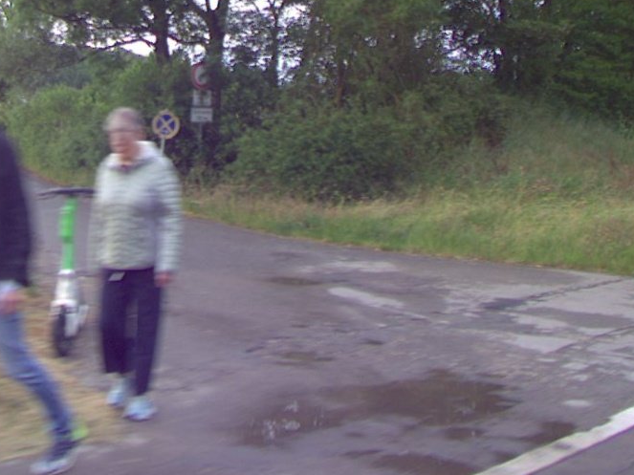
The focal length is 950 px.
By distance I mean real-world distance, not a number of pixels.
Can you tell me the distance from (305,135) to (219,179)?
5.26 meters

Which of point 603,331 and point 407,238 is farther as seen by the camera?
point 407,238

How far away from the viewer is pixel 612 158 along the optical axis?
18601 millimetres

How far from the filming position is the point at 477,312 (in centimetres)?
941

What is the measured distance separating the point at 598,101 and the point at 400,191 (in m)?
6.41

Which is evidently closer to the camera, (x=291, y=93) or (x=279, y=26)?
(x=291, y=93)

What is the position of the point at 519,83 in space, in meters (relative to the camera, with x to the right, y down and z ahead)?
(4.25, -3.27, 22.12)

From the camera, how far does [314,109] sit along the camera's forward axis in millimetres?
18099

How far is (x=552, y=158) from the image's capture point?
1788cm

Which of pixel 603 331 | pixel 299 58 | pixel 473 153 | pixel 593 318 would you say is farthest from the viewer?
pixel 299 58

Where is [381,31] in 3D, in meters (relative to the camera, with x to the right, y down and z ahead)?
(1.10, -3.62, 17.81)

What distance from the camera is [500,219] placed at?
15030mm

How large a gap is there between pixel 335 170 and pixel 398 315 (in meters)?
7.91

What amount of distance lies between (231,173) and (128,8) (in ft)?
20.6

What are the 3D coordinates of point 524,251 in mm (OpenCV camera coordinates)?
(2620, 150, 13654)

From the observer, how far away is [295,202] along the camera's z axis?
53.5 ft

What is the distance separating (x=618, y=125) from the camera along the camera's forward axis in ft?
68.0

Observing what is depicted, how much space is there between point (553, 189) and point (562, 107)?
4376mm

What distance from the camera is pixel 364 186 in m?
16.7

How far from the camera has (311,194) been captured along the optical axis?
1663 cm

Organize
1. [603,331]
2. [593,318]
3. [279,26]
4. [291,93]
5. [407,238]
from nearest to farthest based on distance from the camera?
[603,331], [593,318], [407,238], [291,93], [279,26]

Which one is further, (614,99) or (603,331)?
(614,99)

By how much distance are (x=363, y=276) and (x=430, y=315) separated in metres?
2.02
